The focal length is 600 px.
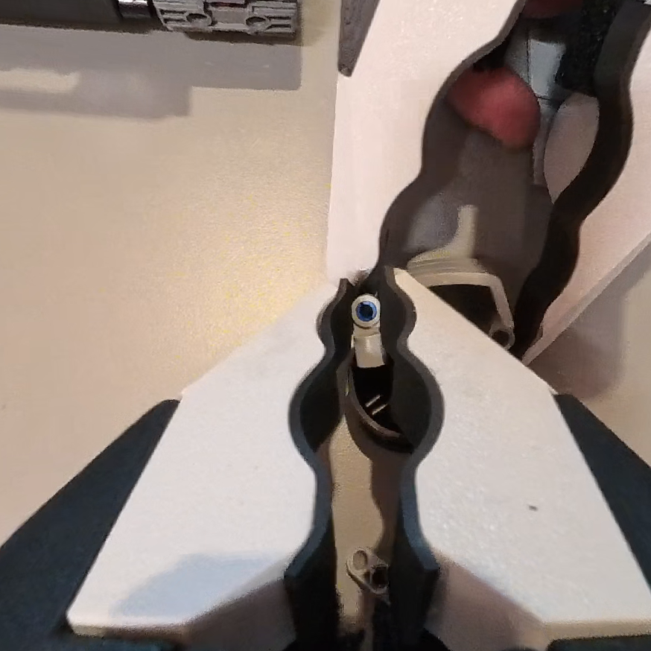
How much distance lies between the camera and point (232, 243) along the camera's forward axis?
0.18 meters

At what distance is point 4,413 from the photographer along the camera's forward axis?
16.3cm

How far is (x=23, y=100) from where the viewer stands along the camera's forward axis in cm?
18.5

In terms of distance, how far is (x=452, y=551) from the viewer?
0.225ft

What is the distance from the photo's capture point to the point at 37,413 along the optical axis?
0.536 ft

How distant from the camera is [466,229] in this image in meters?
0.18

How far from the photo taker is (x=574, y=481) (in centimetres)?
7.7
